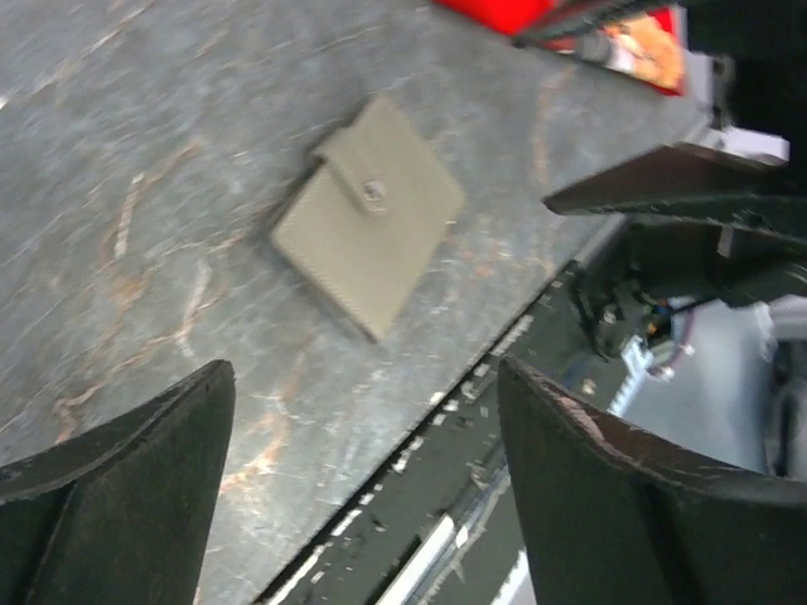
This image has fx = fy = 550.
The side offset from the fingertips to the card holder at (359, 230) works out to 0.2 cm to the left.
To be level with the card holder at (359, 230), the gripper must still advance 11.0 cm.
